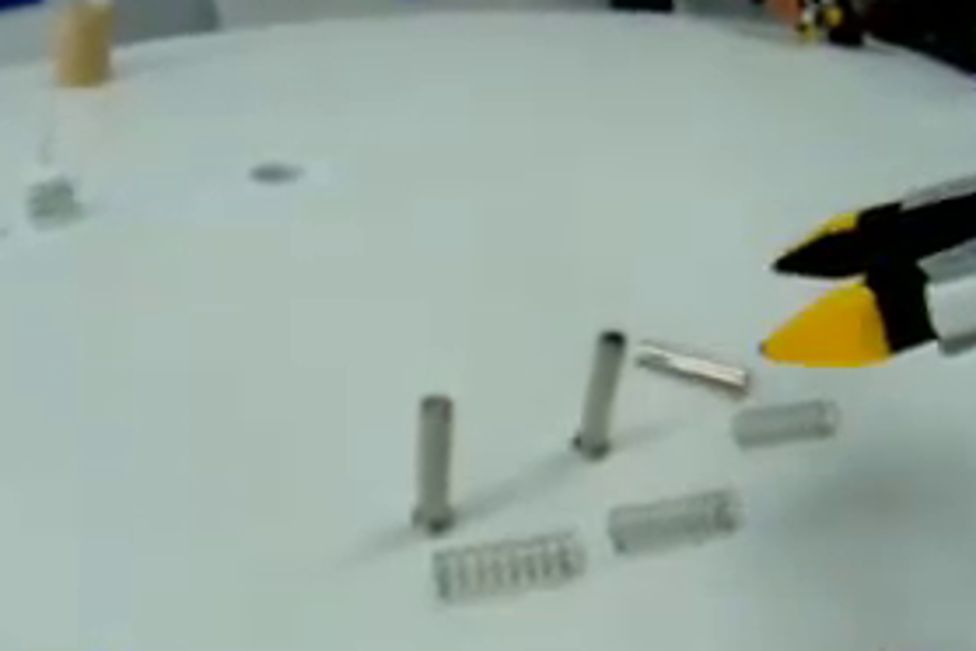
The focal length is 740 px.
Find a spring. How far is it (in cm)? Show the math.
Location: (519, 565)
Edge pixels: (434, 577), (587, 556)
Apparent size = sqrt((587 - 434)**2 + (577 - 556)**2) = 154 px
Actual size ~ 5.7 cm
Depth = focal length * actual size / apparent size = 740 * 5.7 / 154 = 27.4 cm
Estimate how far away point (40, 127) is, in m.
0.620
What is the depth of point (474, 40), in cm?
96.3
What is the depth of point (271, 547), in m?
0.258
